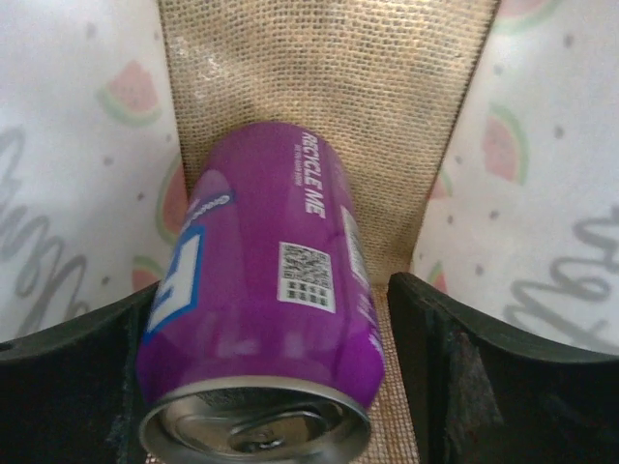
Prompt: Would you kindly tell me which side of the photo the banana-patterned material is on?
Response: The material is patterned with watermelon slices rather than bananas, and it appears on both the left and right sides.

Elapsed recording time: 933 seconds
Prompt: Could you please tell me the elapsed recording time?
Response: 933 seconds

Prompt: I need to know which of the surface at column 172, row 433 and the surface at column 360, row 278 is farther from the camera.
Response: the surface at column 360, row 278

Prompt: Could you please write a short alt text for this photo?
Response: A robot gripper's camera looks down over an object on woven fabric, with watermelon-patterned material on both sides.

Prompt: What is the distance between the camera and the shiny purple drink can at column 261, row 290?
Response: 90 mm

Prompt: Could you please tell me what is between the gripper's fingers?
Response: A purple drink can

